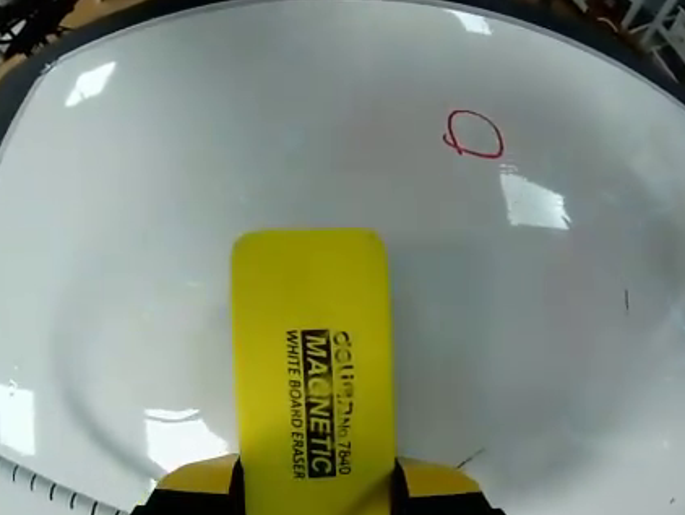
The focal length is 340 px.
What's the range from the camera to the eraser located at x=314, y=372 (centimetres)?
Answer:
8.8 cm
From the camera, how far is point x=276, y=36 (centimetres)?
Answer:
19.2 cm
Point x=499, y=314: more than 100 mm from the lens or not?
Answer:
yes
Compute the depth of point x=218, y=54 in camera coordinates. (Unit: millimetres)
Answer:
187 mm
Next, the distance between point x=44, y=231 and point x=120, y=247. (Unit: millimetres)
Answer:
70 mm
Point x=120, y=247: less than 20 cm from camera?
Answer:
yes
